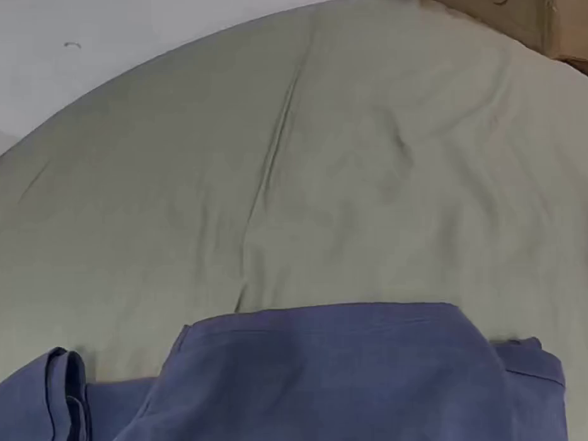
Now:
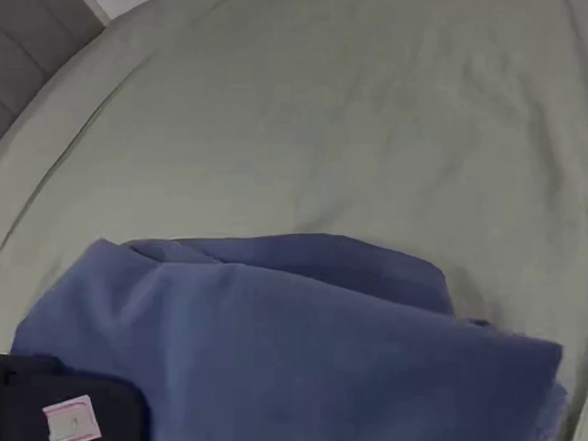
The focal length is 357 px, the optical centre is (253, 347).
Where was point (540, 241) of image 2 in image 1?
[185, 319]
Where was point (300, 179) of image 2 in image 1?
[68, 323]
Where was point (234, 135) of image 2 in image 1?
[40, 296]
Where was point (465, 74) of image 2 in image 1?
[172, 201]
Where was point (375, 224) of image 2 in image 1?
[98, 342]
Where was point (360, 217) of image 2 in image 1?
[92, 340]
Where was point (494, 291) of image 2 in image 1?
[153, 363]
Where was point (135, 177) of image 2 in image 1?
out of view
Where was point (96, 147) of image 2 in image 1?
out of view
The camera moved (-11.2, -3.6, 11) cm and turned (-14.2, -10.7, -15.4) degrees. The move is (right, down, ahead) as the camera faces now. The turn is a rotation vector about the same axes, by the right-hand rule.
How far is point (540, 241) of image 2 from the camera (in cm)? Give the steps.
In image 1: (185, 319)
Lens distortion: too large to triangulate
Estimated depth ≈ 11.7 cm
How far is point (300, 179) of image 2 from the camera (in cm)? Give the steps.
In image 1: (68, 323)
Lens distortion: too large to triangulate
Estimated depth ≈ 17.9 cm
